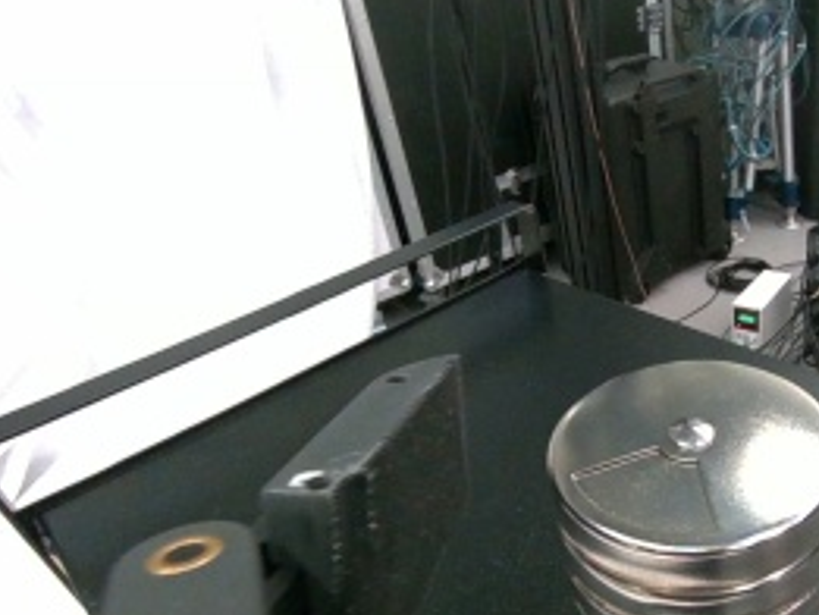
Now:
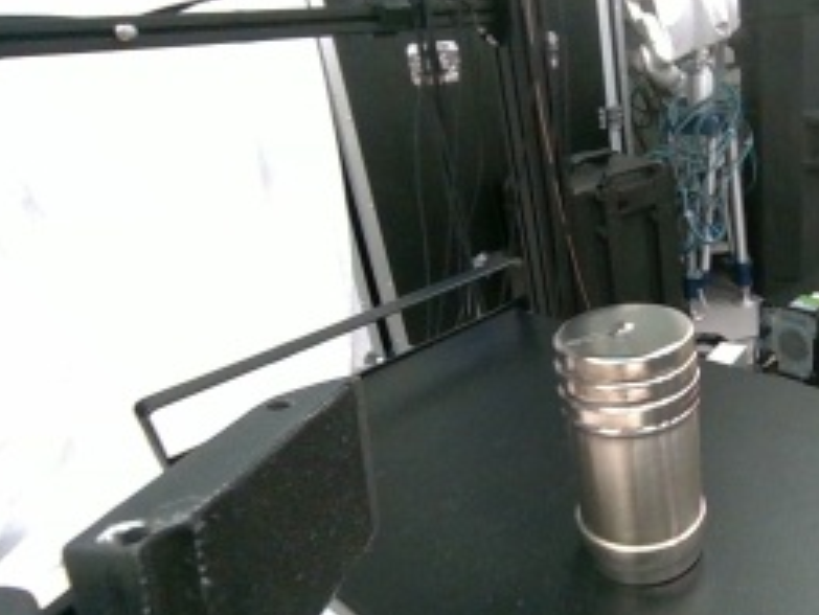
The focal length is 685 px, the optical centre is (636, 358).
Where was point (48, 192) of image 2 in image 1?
[43, 103]
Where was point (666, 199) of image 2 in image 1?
[709, 110]
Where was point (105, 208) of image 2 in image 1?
[105, 121]
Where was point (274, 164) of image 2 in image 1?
[284, 71]
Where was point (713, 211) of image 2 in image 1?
[760, 125]
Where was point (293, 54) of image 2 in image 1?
out of view
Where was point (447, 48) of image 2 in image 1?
out of view
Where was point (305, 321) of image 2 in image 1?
[325, 243]
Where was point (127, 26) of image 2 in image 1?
out of view
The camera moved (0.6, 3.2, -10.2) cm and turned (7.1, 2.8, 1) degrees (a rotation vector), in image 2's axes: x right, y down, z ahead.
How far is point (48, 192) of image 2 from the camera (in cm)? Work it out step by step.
Match in image 1: (43, 103)
Lens distortion: small
With the camera's turn undone = (43, 103) rotated by (-7.1, -2.8, -1) degrees = (2, 197)
Shift in x = 2 − 48 = -46 px
Pixels from centre = 2 − 636 = -634 px
Depth = (focal length × move right − pixels from centre × move ahead) / shift = (685 × 0.6 − (-634) × (-10.2)) / (-46) = (411 − 6466.8) / (-46) = -6055.8 / (-46) = 131.6 cm
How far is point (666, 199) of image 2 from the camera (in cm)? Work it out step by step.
Match in image 1: (709, 110)
Lens distortion: small
With the camera's turn undone = (709, 110) rotated by (-7.1, -2.8, -1) degrees = (670, 202)
Shift in x = 670 − 666 = 4 px, too small to triangulate
Depth ≈ 211.5 cm
